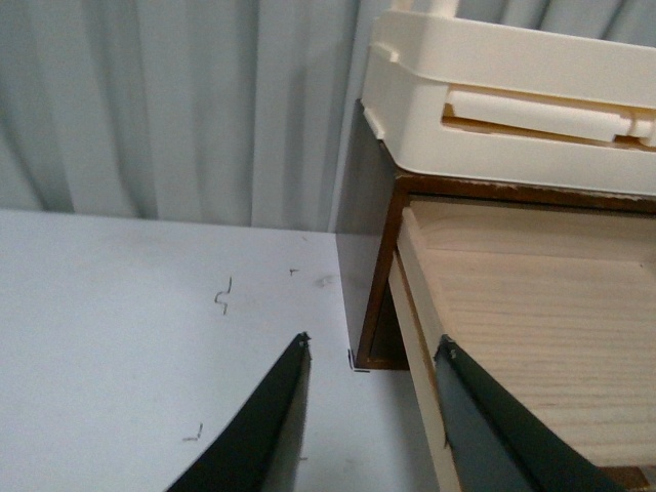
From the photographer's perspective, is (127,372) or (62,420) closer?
(62,420)

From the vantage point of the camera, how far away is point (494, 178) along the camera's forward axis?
0.30m

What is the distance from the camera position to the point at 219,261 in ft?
1.81

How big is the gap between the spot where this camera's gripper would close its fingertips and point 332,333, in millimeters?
364

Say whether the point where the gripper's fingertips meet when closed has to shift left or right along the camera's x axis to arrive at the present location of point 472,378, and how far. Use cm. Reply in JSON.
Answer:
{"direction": "right", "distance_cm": 2.0}

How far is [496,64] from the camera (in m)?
0.27

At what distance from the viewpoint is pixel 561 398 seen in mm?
256

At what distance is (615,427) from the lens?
0.768 ft

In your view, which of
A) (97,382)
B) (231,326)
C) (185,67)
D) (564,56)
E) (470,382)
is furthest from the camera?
(185,67)

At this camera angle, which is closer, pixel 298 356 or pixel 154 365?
pixel 298 356

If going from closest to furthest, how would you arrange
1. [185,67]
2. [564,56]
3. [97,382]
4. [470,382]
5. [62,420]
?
1. [470,382]
2. [564,56]
3. [62,420]
4. [97,382]
5. [185,67]

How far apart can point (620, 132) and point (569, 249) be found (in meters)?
0.11

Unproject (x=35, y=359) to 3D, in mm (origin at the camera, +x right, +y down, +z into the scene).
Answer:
(-278, 102, 386)

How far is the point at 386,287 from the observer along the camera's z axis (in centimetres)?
34.7

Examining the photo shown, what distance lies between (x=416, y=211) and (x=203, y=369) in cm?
25.3

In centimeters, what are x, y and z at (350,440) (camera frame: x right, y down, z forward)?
(1.9, 16.2, 35.1)

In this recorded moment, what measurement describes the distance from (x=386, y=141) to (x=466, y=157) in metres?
0.07

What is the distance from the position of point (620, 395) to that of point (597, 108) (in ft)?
0.64

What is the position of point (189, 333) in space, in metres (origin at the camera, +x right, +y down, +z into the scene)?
(-0.148, 0.087, 0.436)

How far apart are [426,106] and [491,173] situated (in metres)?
0.07

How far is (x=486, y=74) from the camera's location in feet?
0.89

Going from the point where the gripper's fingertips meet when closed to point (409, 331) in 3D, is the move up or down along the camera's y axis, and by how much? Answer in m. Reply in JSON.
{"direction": "down", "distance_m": 0.033}

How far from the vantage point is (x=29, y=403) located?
347mm

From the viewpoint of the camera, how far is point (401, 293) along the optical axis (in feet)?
0.99

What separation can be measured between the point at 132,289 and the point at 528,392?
0.43 m

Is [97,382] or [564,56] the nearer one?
[564,56]

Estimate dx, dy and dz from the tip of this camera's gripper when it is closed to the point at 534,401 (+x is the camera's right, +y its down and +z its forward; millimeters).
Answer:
(119, 71, 150)
